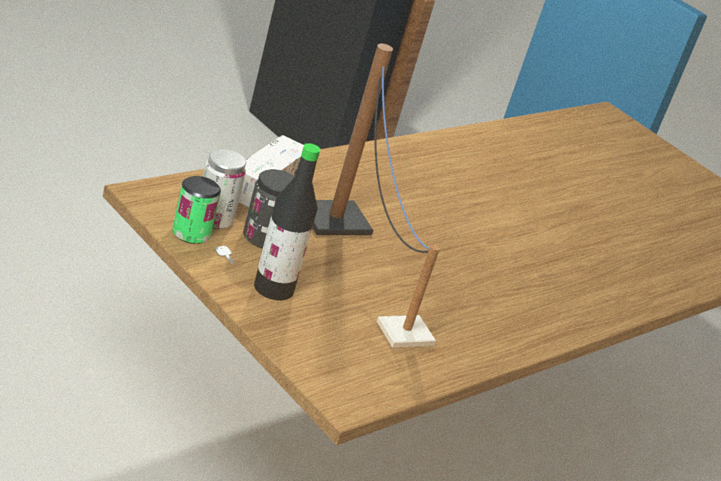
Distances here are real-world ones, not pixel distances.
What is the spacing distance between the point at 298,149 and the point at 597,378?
1234mm

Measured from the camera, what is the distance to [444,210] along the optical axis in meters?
2.759

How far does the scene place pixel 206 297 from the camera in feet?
7.515

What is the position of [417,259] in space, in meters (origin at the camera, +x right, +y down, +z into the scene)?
(0.114, 0.038, 2.562)

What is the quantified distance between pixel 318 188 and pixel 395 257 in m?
0.262

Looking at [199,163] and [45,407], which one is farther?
[199,163]

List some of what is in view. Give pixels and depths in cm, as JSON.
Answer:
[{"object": "can", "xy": [196, 210], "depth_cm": 235.9}, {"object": "key", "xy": [224, 252], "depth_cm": 240.0}]

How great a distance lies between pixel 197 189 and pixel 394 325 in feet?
1.444

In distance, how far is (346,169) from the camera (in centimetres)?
252.9

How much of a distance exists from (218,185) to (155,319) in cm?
87.5

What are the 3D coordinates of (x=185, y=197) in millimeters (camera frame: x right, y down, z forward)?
(-324, -80, 2356)

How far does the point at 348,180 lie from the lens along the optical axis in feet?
8.335

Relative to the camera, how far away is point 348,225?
2573 millimetres

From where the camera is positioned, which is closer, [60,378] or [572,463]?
[60,378]

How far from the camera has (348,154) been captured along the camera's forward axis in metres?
2.516

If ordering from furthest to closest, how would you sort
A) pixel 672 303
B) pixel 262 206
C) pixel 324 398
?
1. pixel 672 303
2. pixel 262 206
3. pixel 324 398

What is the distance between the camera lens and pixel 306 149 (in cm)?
218.8

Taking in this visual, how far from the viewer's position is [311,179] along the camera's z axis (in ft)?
7.277
